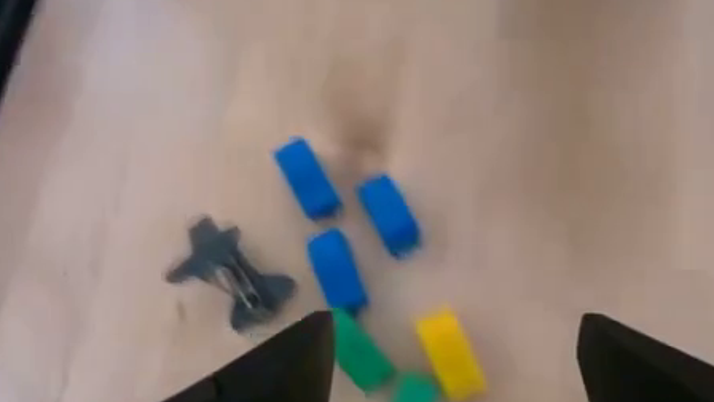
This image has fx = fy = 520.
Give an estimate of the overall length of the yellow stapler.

0.038m.

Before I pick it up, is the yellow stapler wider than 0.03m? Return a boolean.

False

